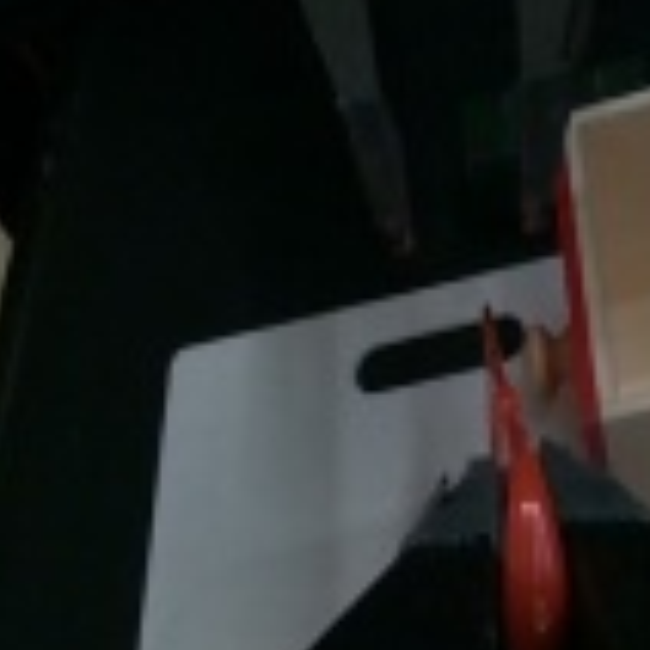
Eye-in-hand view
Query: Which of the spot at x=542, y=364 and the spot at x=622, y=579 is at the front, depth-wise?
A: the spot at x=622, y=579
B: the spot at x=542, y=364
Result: A
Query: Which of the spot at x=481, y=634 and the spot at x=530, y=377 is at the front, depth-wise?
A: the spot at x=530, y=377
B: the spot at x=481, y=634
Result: B
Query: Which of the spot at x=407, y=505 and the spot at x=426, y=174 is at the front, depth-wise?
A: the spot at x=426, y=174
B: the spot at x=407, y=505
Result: B
